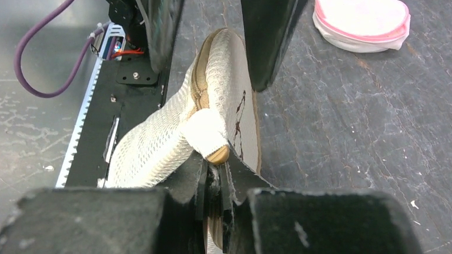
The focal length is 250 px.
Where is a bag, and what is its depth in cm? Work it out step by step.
Location: (361, 19)
Edges: (316, 3), (408, 35)
Span in the image = sqrt((408 - 316)**2 + (35 - 3)**2) = 97 px
Actual span ~ 16.2 cm
Distance = focal length * actual span / span in the image = 250 * 16.2 / 97 = 41.8 cm
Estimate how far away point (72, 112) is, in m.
0.399
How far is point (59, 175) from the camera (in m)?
0.353
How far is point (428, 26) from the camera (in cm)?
47.7
